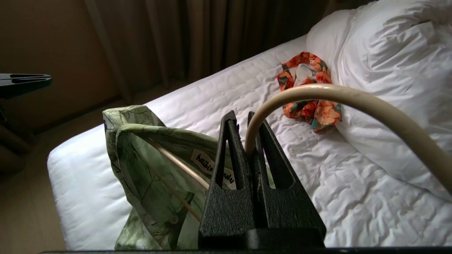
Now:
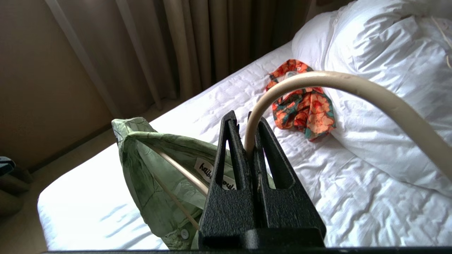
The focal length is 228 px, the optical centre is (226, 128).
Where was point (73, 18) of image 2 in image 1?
out of view
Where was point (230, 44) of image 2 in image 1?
[244, 32]
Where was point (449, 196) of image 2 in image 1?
[439, 196]
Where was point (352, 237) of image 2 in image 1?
[345, 223]
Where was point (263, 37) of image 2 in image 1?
[277, 29]
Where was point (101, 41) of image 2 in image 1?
[117, 11]
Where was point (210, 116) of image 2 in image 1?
[221, 97]
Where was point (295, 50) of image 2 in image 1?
[310, 43]
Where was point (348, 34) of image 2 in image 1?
[366, 32]
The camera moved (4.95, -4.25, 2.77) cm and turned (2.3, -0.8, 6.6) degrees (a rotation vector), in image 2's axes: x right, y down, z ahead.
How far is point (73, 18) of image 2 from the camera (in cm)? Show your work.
In image 1: out of view, so can't triangulate
Depth ≈ 128.8 cm
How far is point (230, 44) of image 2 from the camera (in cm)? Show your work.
In image 1: (244, 32)
Lens distortion: small
Corrected for the turn = (244, 32) rotated by (-2.3, 0.8, -6.6) degrees = (236, 41)
Parallax in x = 236 − 230 = 6 px, too small to triangulate
Depth ≈ 184.0 cm
